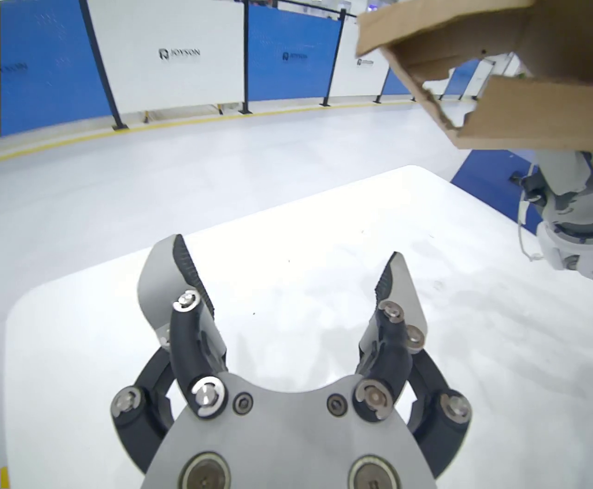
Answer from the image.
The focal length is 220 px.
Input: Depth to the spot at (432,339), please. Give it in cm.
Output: Around 31.4cm.
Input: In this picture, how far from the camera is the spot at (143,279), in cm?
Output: Somewhere near 8.9cm.
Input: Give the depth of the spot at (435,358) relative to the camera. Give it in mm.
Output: 295mm, roughly.
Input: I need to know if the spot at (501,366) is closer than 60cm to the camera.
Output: yes
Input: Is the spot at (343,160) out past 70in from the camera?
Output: yes
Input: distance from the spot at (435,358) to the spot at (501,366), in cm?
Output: 10.8cm
